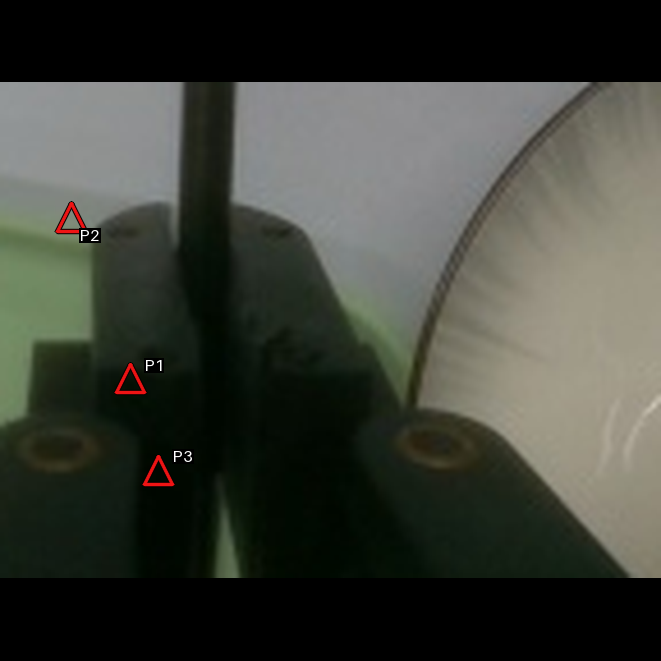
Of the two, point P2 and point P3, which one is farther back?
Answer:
point P2
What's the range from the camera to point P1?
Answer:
Roughly 7.5 cm.
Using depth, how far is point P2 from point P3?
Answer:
It's about 14.1 cm.
